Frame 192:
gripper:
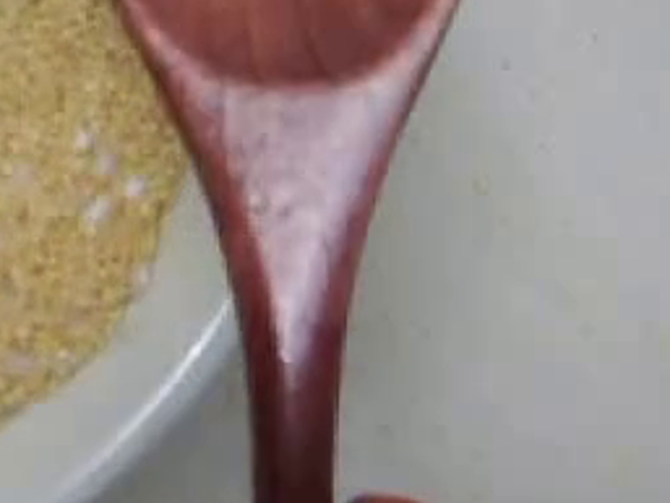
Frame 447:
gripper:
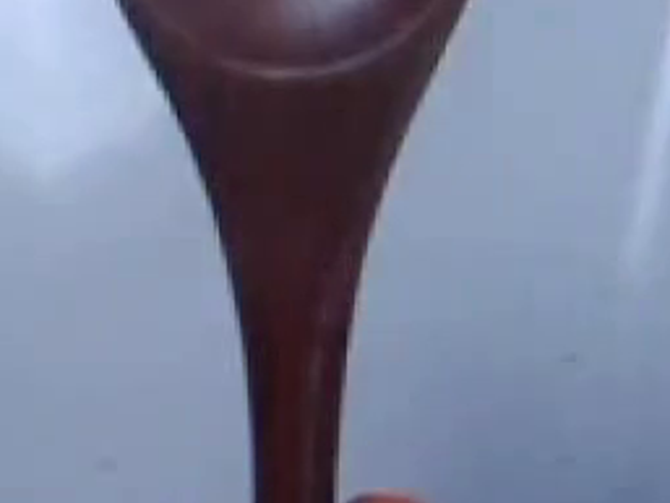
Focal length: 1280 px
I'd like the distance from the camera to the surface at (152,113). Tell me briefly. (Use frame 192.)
Somewhere near 150 millimetres.
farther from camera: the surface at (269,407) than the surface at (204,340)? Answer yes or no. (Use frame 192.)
no
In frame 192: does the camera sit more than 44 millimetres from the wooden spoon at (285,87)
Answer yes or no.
yes
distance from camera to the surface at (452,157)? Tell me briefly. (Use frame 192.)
233 millimetres or so.
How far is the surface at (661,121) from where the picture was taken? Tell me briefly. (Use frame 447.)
Its depth is about 219 millimetres.
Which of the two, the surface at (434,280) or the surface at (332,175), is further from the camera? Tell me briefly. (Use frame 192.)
The more distant is the surface at (434,280).
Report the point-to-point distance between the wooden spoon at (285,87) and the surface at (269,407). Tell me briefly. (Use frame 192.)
Looks like 27 millimetres.
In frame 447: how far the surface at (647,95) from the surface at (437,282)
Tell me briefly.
Somewhere around 48 millimetres.
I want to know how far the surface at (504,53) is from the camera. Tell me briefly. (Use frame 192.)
About 234 millimetres from the camera.
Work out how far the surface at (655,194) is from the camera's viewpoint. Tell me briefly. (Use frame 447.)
It's roughly 215 millimetres from the lens.
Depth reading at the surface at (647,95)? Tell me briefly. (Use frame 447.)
It's roughly 220 millimetres from the lens.
